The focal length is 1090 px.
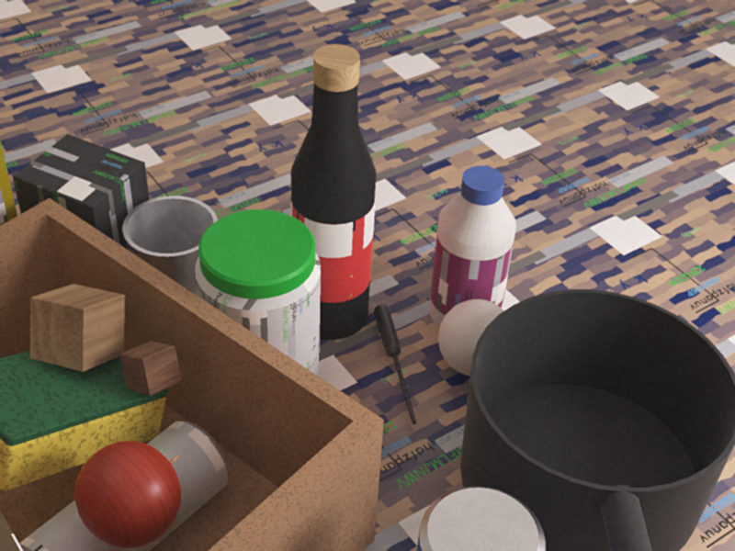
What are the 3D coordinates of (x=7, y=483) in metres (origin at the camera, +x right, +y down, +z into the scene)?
(-0.207, 0.120, 0.628)

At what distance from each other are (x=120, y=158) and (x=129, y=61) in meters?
0.351

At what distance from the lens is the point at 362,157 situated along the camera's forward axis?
74.4 centimetres

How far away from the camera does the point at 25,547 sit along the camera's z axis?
630 millimetres

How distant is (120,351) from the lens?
0.704m

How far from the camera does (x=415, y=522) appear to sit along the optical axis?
718mm

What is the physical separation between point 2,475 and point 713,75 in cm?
83.6

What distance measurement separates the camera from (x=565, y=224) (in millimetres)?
952

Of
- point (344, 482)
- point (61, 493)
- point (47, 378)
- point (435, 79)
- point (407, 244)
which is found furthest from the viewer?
point (435, 79)

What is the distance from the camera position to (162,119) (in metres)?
1.044

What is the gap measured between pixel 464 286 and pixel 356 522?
0.219 metres

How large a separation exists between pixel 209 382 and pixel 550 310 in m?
0.238

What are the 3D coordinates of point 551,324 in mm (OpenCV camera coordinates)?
(129, 34, 765)

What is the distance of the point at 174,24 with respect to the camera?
3.859 ft

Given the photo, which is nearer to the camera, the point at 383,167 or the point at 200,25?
the point at 383,167

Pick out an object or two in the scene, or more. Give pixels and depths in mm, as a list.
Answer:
- sponge (66, 416): 645 mm
- cube (151, 367): 667 mm

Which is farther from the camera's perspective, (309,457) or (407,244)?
(407,244)

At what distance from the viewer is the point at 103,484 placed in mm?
600
